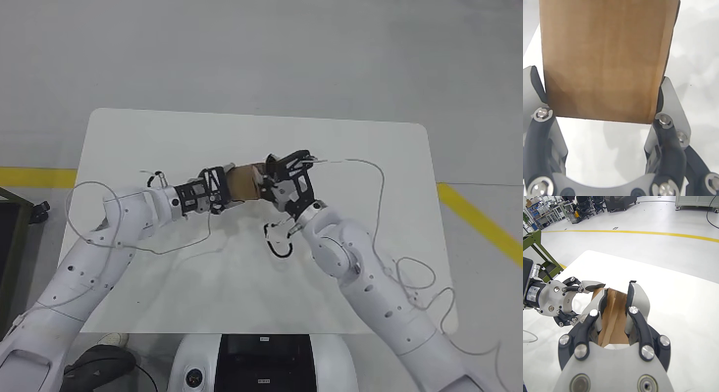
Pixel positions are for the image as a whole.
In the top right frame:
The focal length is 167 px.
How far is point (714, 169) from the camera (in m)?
0.16
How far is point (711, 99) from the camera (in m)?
0.18
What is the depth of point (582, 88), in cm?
11.5
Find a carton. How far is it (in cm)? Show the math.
Pixel: (606, 56)
Endpoints: (541, 32), (670, 42)
Apparent size = √((670 - 541)² + (42 - 32)²) = 129 px
Actual size ≈ 8.0 cm
Depth = focal length · actual size / apparent size = 167 · 8.0 / 129 = 10.4 cm
